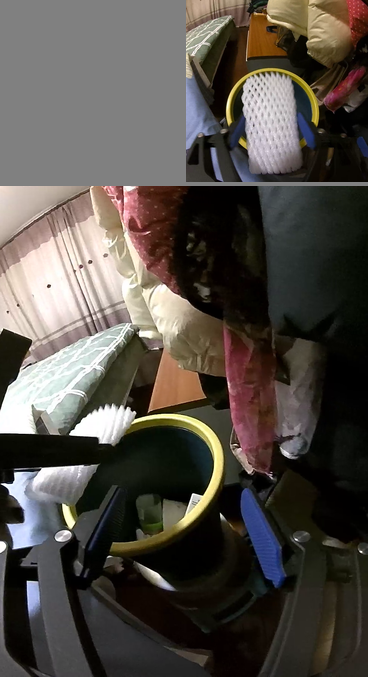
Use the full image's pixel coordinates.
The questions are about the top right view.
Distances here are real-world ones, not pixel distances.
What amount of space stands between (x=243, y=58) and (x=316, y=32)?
1.442 m

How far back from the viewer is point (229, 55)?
1334 mm

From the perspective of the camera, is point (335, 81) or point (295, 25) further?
point (335, 81)

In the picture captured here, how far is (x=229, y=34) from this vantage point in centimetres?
117.4

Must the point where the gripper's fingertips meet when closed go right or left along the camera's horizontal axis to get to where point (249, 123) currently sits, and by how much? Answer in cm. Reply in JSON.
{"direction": "left", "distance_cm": 2.6}

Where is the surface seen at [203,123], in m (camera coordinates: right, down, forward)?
(-0.136, 0.060, 0.109)

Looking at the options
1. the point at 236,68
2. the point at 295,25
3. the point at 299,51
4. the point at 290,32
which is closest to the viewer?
the point at 295,25

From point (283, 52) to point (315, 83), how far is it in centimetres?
34.7

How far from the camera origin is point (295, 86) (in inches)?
10.49

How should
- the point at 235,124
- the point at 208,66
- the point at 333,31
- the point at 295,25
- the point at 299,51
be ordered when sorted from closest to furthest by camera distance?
the point at 235,124 → the point at 333,31 → the point at 295,25 → the point at 299,51 → the point at 208,66

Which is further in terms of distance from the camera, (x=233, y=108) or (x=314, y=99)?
(x=314, y=99)

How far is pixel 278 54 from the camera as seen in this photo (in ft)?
1.605

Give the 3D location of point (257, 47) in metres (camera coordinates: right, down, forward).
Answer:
(-0.122, -0.285, 0.505)

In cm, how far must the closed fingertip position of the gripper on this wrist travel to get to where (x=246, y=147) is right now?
9.5

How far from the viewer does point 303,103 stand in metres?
0.263

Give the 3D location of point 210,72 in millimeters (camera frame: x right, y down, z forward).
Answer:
(-656, -188, 648)

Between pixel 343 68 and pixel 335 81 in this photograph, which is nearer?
pixel 343 68

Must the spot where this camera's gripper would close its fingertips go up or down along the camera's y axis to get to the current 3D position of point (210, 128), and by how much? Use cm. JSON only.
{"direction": "down", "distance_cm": 3.2}

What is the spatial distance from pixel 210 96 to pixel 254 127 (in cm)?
57.5

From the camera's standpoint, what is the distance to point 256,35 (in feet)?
1.933

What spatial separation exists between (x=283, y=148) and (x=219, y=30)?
4.134ft

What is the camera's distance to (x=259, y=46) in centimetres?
51.0

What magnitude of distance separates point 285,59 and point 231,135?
1.629ft

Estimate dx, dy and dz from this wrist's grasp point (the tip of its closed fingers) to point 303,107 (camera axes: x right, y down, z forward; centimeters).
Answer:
(9.5, 1.5, 13.4)

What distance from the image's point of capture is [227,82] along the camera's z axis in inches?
41.96

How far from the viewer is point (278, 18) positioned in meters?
0.173

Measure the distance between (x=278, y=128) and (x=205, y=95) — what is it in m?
0.539
